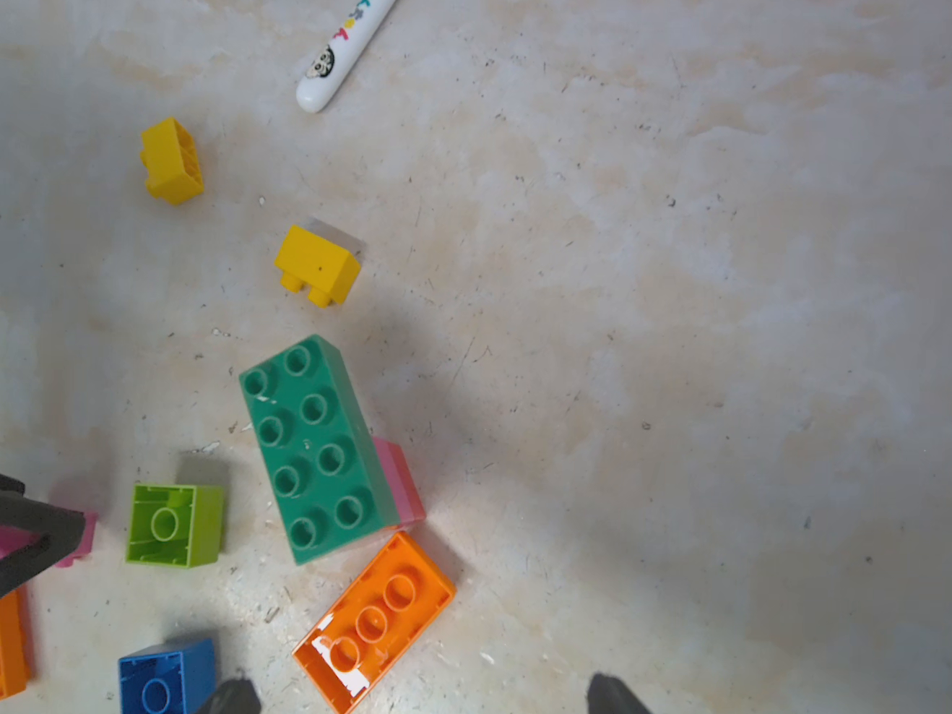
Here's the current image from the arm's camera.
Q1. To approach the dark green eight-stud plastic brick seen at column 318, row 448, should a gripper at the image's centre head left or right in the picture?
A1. left

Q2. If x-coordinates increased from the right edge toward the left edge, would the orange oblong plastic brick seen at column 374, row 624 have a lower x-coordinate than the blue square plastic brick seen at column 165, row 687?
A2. yes

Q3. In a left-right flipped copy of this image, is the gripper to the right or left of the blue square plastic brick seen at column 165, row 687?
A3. left

